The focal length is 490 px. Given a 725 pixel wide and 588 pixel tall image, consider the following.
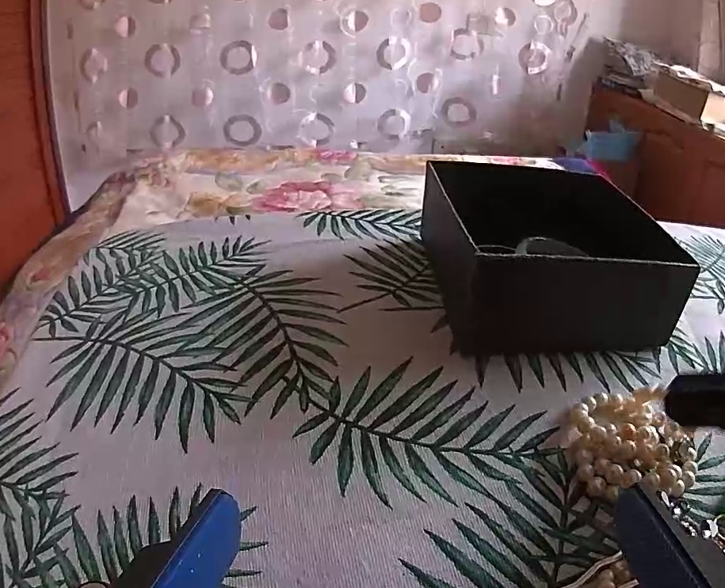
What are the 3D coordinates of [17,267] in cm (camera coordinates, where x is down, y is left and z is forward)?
(-8.5, 77.0, 88.5)

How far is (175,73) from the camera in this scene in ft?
5.861

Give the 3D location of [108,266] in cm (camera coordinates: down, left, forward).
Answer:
(-2.4, 17.8, 30.8)

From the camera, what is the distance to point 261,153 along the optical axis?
1.351 metres

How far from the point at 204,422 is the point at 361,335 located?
0.090 metres

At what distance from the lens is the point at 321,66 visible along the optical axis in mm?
1875

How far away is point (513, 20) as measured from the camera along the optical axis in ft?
5.910

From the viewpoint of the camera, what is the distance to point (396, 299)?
0.271m

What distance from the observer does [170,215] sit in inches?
40.31

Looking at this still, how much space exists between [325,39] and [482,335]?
1928mm

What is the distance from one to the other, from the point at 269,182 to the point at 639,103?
152.9 centimetres

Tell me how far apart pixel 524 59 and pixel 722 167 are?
3.239 ft

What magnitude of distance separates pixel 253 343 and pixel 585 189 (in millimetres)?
238

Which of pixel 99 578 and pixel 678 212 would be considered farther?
pixel 678 212

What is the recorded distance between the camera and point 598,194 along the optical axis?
11.92 inches

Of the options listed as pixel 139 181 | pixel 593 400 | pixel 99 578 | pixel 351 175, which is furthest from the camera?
pixel 351 175

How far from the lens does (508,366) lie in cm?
22.6

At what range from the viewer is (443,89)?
1976mm

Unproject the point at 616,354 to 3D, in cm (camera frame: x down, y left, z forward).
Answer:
(3.0, -13.5, 23.2)

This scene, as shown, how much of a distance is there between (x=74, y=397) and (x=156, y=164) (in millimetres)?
1174

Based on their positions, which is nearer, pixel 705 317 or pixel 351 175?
pixel 705 317

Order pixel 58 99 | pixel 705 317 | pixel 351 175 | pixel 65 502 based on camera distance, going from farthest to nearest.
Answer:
pixel 58 99, pixel 351 175, pixel 705 317, pixel 65 502

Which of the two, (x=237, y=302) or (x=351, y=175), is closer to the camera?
(x=237, y=302)
